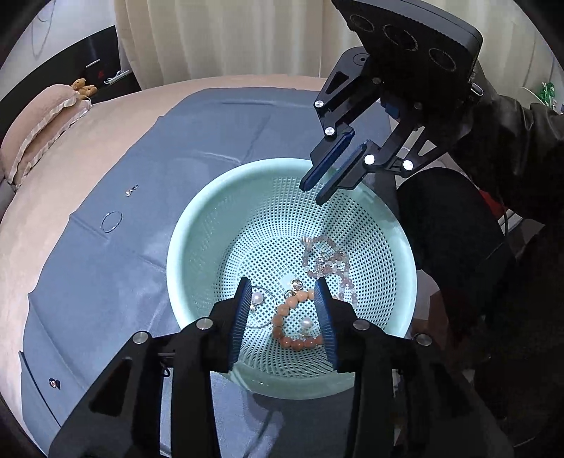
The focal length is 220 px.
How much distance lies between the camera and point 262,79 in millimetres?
593

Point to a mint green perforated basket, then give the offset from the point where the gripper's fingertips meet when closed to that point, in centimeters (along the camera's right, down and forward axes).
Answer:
[197, 226], offset (-7.4, -3.8, 5.2)

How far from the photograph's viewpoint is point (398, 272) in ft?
0.548

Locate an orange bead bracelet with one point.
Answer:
(292, 342)

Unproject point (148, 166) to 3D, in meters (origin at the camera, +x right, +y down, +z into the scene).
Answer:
(-0.254, -0.120, 0.345)

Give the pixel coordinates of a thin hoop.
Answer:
(112, 221)

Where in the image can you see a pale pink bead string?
(326, 262)

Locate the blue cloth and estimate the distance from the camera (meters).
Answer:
(106, 282), 0.219 meters

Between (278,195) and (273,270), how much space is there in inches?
3.17

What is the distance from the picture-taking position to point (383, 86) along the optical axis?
0.128 meters

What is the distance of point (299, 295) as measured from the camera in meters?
0.217

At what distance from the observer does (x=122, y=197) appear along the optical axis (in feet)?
0.998

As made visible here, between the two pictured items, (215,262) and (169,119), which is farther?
(169,119)

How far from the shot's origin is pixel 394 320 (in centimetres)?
15.0

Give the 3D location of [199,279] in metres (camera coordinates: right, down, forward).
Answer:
(-0.075, 0.045, 0.184)

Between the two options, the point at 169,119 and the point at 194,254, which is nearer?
the point at 194,254

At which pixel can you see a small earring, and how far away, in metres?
[131, 190], 0.312 metres

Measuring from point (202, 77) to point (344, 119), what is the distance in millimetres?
1383

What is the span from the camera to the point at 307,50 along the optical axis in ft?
2.663

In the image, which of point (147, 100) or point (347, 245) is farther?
point (147, 100)

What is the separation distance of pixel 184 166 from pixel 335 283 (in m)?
0.302

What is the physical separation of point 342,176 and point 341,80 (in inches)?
3.37

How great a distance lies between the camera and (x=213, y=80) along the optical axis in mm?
633
